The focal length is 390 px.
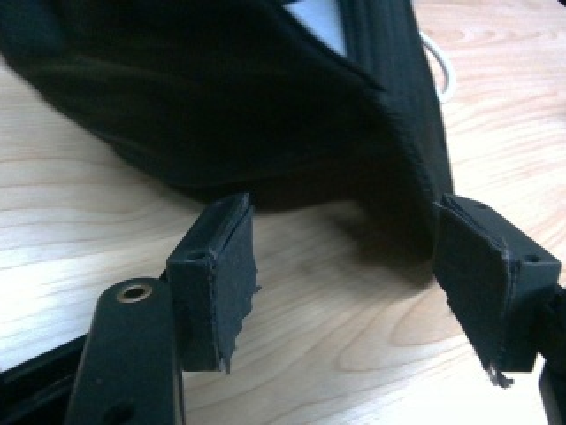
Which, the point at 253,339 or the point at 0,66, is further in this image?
the point at 0,66

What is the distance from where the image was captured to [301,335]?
0.505 ft

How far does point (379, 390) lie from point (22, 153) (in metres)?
0.179

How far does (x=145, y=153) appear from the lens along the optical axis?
5.28 inches

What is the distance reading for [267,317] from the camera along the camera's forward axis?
15.5 centimetres

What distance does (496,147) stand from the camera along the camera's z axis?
0.866 feet

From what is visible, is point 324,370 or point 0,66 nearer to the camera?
point 324,370

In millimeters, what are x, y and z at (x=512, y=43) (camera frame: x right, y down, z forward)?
(237, -175, 379)

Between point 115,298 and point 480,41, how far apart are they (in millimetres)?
410

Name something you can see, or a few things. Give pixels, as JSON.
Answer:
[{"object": "cap", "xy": [200, 87]}]

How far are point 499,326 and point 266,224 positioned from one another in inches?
4.71

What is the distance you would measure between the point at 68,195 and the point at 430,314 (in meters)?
0.167

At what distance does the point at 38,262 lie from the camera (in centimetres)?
14.7

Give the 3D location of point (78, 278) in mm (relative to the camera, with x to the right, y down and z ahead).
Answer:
(-75, 25, 147)

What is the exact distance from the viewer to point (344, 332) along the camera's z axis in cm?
15.9

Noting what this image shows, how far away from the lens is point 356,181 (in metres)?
0.211

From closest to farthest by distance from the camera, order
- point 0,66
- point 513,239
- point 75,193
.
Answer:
point 513,239 → point 75,193 → point 0,66

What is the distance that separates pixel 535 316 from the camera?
0.072 m
